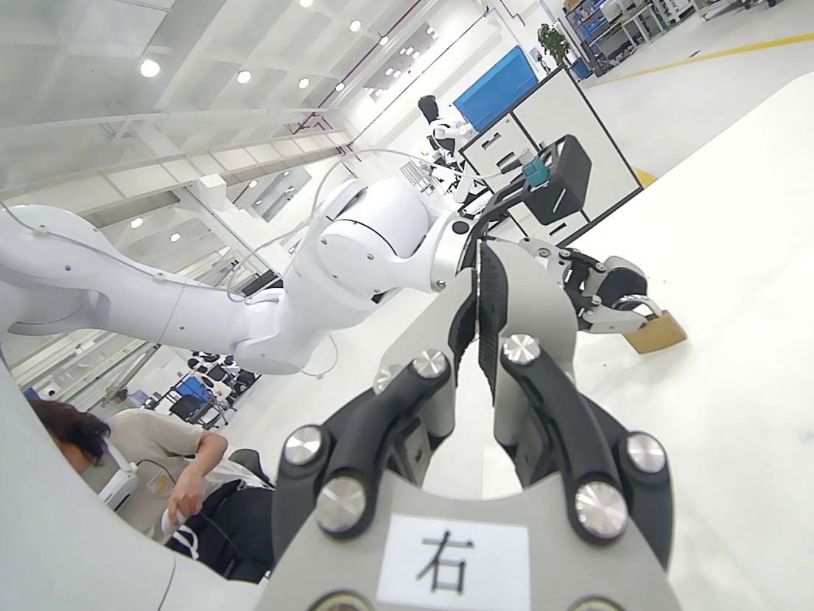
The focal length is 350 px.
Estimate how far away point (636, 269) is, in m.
0.301
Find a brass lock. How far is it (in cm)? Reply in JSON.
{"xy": [661, 331], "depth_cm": 29.4}
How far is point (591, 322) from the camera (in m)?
0.282
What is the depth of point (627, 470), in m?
0.065
